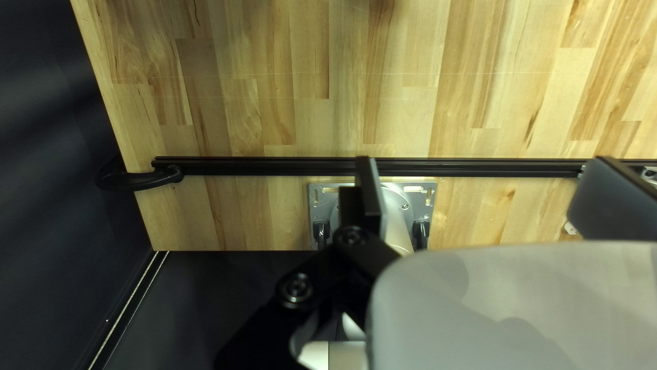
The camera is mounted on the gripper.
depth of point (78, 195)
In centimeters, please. 57.8 cm.
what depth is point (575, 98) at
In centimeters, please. 46.3 cm.
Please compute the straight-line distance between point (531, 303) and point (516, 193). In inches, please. 21.1 in.
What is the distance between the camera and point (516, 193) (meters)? 0.539 m.
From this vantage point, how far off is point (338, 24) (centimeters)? 42.0 cm.
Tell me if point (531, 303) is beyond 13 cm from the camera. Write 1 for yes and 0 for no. 0
